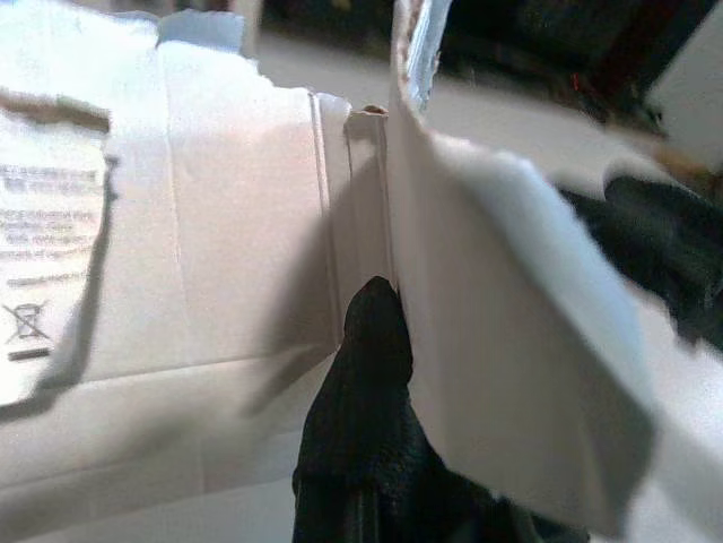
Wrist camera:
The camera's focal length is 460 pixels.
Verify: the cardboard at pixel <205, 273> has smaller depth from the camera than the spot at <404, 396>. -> no
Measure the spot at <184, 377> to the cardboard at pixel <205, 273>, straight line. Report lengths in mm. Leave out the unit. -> 24
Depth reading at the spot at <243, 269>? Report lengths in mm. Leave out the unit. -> 109
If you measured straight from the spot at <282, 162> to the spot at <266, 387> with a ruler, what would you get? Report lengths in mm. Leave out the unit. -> 55
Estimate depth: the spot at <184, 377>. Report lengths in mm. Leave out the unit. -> 102
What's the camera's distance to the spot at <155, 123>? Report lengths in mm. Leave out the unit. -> 109
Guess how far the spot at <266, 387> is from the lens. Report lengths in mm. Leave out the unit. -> 107
